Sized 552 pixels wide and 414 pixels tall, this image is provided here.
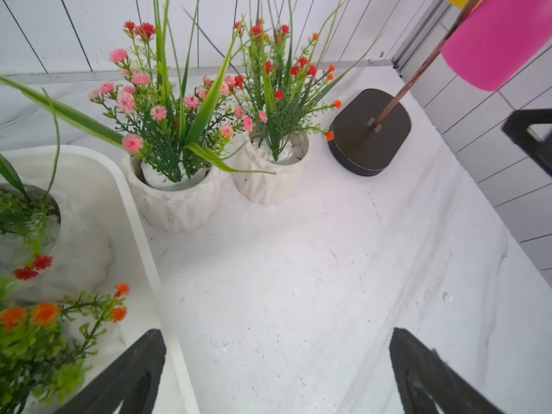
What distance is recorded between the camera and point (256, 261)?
10.79 inches

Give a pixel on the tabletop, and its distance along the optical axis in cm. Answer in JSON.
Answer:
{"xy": [287, 286], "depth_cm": 27.5}

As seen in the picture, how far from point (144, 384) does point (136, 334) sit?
0.156 metres

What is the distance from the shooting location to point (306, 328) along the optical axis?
263mm

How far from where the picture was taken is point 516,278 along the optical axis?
402 millimetres

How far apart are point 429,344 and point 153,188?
14.45 inches

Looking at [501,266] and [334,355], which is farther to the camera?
[501,266]

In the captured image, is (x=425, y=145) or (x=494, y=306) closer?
(x=494, y=306)

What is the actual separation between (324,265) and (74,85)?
1.258 ft

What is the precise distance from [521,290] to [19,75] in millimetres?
780

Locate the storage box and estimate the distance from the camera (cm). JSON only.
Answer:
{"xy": [136, 223], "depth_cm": 18.2}

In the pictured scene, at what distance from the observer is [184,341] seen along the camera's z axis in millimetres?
221

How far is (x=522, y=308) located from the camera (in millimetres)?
378

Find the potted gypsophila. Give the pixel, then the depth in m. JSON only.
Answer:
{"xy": [177, 204], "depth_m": 0.207}

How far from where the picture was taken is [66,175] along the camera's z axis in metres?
0.201

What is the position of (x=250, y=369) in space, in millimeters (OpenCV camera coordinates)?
(-26, 152, 230)

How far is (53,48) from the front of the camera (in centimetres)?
29.1

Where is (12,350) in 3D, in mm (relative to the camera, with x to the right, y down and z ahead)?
(-103, 52, 88)

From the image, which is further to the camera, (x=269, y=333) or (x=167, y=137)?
(x=269, y=333)

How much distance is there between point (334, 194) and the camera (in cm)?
35.1
